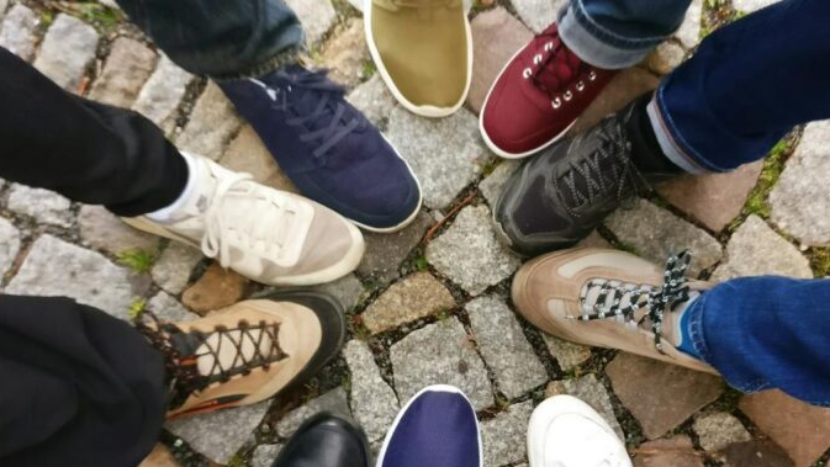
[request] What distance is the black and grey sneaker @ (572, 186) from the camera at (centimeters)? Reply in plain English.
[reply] The camera is separated from the black and grey sneaker @ (572, 186) by 87.8 cm.
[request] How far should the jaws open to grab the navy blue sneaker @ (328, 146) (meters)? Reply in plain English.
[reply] In reality, the navy blue sneaker @ (328, 146) is 0.107 m wide.
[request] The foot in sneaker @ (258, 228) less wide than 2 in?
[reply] Nope.
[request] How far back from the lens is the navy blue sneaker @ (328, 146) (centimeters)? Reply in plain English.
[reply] Along the camera's viewing axis, the navy blue sneaker @ (328, 146) is 87.4 cm out.
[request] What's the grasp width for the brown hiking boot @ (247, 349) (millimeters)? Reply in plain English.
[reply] For the brown hiking boot @ (247, 349), the width is 103 mm.
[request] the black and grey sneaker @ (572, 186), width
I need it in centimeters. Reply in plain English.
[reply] In reality, the black and grey sneaker @ (572, 186) is 10.2 cm wide.
